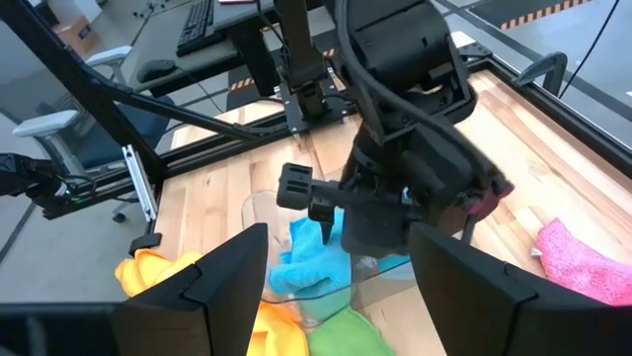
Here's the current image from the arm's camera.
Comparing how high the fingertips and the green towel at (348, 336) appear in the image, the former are higher.
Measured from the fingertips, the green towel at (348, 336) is 314mm away.
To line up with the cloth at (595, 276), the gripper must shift right.
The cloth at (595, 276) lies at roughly 344mm from the camera.
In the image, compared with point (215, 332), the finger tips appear higher.
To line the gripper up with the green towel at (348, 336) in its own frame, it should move 30mm to the right and 248mm down.
